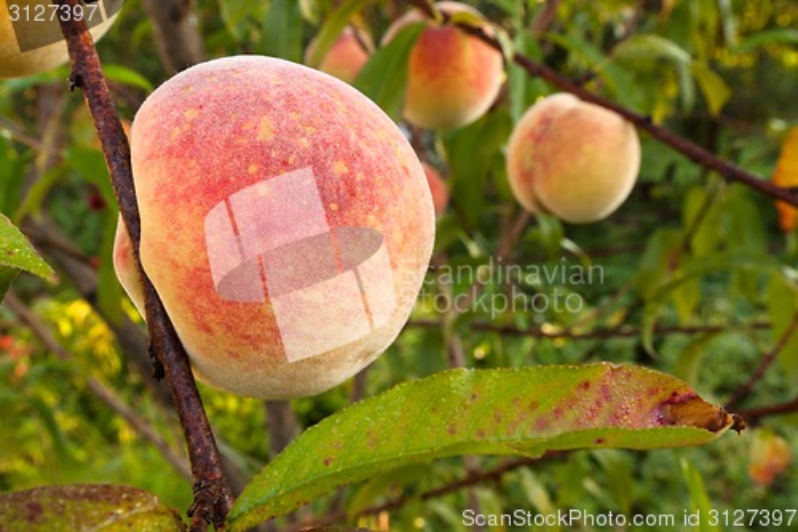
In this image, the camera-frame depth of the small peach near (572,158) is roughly 54 centimetres.
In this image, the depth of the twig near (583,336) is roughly 63 centimetres.
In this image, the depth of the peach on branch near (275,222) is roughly 29 centimetres.
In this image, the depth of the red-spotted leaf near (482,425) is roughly 28 centimetres.
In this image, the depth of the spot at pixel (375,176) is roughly 30 centimetres.
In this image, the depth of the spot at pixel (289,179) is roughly 29 centimetres.
